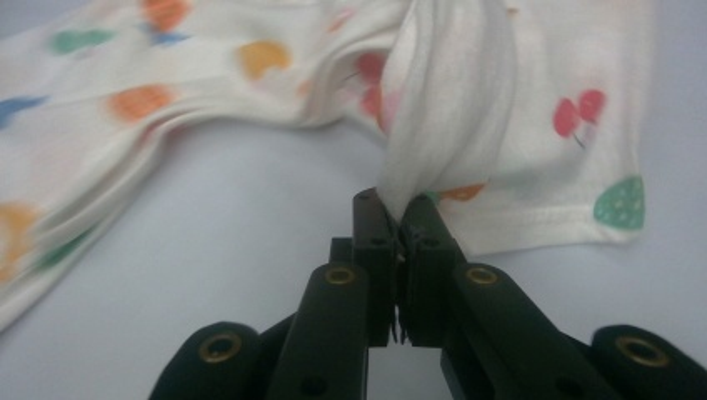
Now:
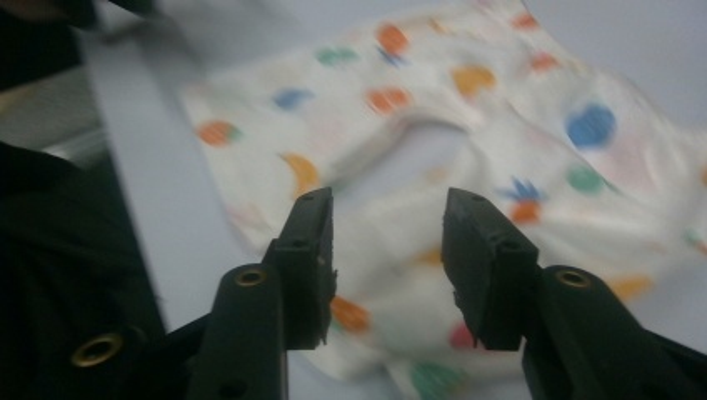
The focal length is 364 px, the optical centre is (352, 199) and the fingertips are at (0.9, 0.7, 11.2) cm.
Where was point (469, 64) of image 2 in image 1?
[262, 41]
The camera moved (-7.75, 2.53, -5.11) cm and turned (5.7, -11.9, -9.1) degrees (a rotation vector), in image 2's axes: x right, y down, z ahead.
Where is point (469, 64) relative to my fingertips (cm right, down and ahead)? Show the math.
Same point in image 1: (262, 41)
Lens distortion: small
Without the rotation = (262, 41) rotated by (-5.7, 11.9, 9.1) degrees = (363, 80)
Shift in x = 363 - 469 = -106 px
Pixels from centre = 363 - 352 = 11 px
Depth = (focal length * move right - pixels from centre * move ahead) / shift = (364 * (-7.75) - 11 * (-5.11)) / (-106) = (-2821 - (-56.21)) / (-106) = -2764.79 / (-106) = 26.1 cm
Right of the camera = (x - centre x) * depth / focal length = (469 - 352) * 26.1 / 364 = 8.4 cm
Down from the camera = (y - centre y) * depth / focal length = (64 - 199) * 26.1 / 364 = -9.7 cm
Offset = (right, down, depth) - fingertips = (8.4, -9.7, 26.1) - (0.9, 0.7, 11.2) = (7.5, -10.4, 14.9) cm
Is that point where the fingertips would close? no
